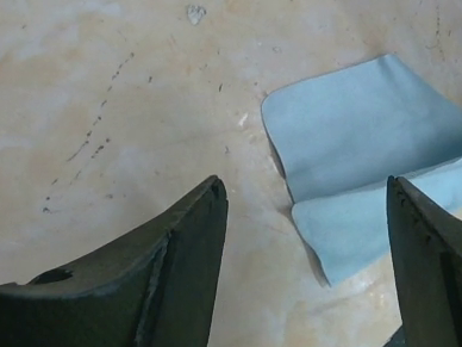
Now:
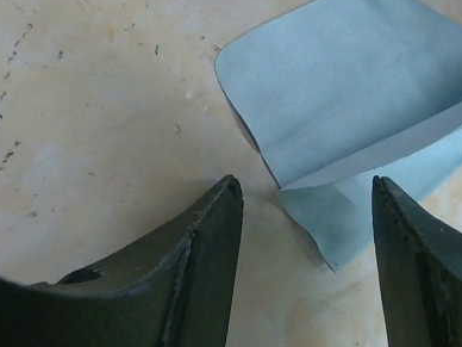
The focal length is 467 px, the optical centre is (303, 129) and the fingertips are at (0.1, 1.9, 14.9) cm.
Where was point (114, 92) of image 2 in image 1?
[184, 114]
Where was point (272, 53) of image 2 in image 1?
[305, 103]
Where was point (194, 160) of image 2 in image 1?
[234, 176]
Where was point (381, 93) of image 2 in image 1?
[385, 148]
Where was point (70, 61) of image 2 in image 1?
[156, 85]
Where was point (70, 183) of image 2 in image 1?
[141, 177]
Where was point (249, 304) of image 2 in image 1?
[260, 298]
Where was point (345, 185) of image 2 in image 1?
[348, 216]
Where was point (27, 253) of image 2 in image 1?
[100, 226]
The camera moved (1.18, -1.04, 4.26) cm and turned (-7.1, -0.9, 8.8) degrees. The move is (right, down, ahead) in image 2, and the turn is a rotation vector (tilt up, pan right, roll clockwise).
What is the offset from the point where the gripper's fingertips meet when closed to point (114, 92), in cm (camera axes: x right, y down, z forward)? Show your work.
Match in image 1: (184, 114)
Lens distortion: small
With the camera's turn undone = (184, 114) rotated by (7.1, 0.9, -8.8) degrees = (185, 74)
Disparity in x = 185 - 114 = 71 px
Pixels from centre = 185 - 303 = -118 px
Depth = (focal length × move right - pixels from centre × move ahead) / disparity = (467 × 1.18 - (-118) × 4.26) / 71 = (551.06 - (-502.68)) / 71 = 1053.74 / 71 = 14.8 cm
Right of the camera = (x - centre x) × depth / focal length = (114 - 303) × 14.8 / 467 = -6.0 cm
Down from the camera = (y - centre y) × depth / focal length = (92 - 129) × 14.8 / 467 = -1.2 cm
From the fingertips = (right, down, depth) - fingertips = (-6.0, -1.2, 14.8) - (0.1, 1.9, 14.9) = (-6.1, -3.1, -0.1) cm
Between the fingers? no
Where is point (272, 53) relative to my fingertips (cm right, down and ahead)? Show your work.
Match in image 1: (305, 103)
Lens distortion: small
With the camera's turn undone = (305, 103) rotated by (7.1, 0.9, -8.8) degrees = (304, 44)
Disparity in x = 304 - 272 = 32 px
Pixels from centre = 304 - 303 = 1 px
Depth = (focal length × move right - pixels from centre × move ahead) / disparity = (467 × 1.18 - 1 × 4.26) / 32 = (551.06 - 4.26) / 32 = 546.8 / 32 = 17.1 cm
Right of the camera = (x - centre x) × depth / focal length = (272 - 303) × 17.1 / 467 = -1.1 cm
Down from the camera = (y - centre y) × depth / focal length = (53 - 129) × 17.1 / 467 = -2.8 cm
From the fingertips = (right, down, depth) - fingertips = (-1.1, -2.8, 17.1) - (0.1, 1.9, 14.9) = (-1.2, -4.7, 2.2) cm
Between the fingers? no
